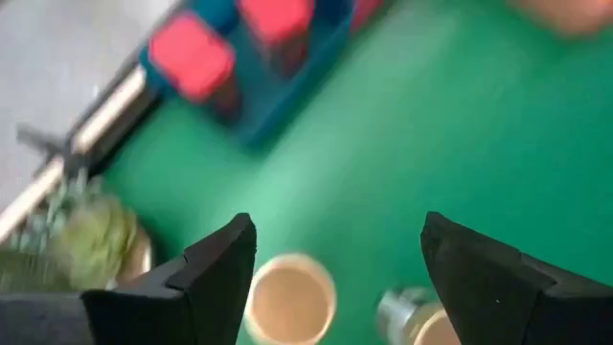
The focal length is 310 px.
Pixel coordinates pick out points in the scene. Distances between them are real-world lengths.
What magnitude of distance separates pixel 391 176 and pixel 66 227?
304 millimetres

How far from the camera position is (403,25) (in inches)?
14.85

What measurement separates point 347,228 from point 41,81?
39.3 cm

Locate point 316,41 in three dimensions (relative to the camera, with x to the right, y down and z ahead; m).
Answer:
(0.008, -0.157, 0.364)

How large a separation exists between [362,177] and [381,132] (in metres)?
0.057

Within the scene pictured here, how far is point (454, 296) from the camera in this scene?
0.278ft

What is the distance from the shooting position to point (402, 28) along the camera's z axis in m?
0.376

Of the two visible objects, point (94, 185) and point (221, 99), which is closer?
point (221, 99)

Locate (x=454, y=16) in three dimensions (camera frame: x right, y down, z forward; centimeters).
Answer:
(18.1, -19.7, 38.2)

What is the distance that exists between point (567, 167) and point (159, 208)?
18.01 inches

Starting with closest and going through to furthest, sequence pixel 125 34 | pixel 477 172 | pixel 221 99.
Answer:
pixel 221 99 < pixel 477 172 < pixel 125 34

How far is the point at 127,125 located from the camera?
31.9 centimetres

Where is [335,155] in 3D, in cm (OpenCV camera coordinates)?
(2.9, -2.2, 34.4)

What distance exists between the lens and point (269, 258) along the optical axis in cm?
32.1

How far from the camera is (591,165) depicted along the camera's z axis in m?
0.354

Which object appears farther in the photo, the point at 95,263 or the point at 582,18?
the point at 582,18

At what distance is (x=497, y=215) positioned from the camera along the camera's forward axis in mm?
339

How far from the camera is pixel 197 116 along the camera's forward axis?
343 mm

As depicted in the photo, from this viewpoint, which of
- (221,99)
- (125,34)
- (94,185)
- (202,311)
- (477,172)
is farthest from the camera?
(125,34)

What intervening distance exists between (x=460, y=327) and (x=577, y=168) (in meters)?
0.382

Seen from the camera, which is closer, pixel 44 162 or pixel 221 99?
pixel 221 99

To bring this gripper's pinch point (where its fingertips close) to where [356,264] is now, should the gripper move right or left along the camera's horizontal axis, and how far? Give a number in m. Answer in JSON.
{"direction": "right", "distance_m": 0.039}

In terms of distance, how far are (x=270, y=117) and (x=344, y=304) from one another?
0.662 feet

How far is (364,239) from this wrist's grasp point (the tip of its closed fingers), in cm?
22.9

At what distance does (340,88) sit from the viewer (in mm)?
359

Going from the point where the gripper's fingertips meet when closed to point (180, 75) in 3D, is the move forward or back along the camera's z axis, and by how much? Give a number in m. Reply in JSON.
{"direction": "forward", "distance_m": 0.152}

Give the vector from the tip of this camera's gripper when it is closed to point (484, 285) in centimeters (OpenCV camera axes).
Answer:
(3.1, 0.7, -3.7)
